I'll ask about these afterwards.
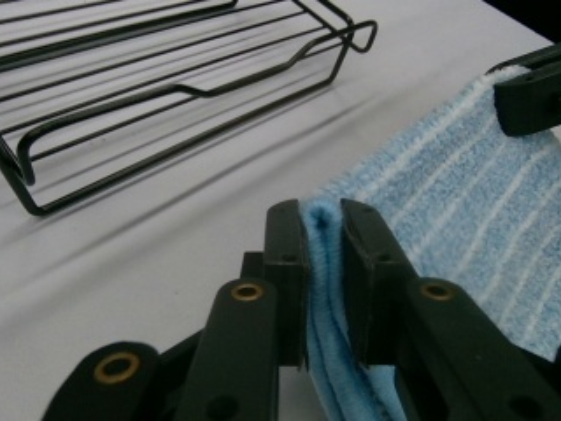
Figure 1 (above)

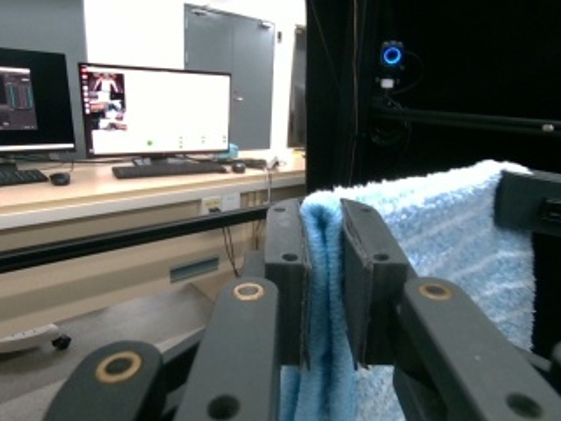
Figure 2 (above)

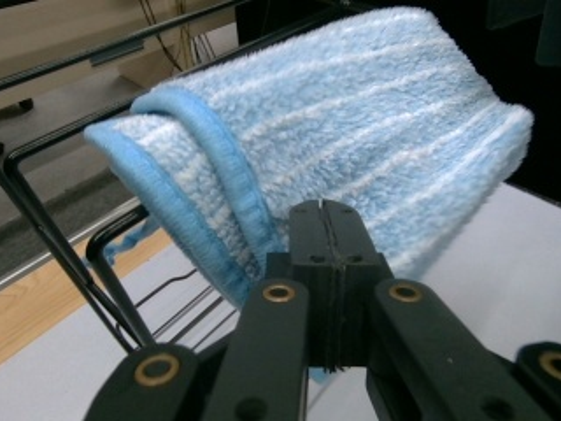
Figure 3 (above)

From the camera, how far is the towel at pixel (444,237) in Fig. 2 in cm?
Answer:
Approximately 15.5 cm
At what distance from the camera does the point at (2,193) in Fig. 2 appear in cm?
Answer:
Approximately 114.2 cm
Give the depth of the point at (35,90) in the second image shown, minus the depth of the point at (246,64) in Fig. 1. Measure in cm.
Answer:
109.1 cm
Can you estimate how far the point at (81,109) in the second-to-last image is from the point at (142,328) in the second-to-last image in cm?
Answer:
Approximately 98.1 cm
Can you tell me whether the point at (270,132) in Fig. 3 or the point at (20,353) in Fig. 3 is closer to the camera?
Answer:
The point at (270,132) in Fig. 3
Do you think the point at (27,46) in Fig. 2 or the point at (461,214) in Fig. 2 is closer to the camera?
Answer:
The point at (461,214) in Fig. 2
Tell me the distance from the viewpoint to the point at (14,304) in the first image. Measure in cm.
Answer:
Approximately 14.1 cm
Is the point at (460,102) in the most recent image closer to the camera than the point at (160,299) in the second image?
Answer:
Yes
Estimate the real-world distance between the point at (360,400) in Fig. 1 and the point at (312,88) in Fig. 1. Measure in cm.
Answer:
Approximately 20.9 cm
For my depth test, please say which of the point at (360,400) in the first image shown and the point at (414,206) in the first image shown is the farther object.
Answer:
The point at (414,206) in the first image shown
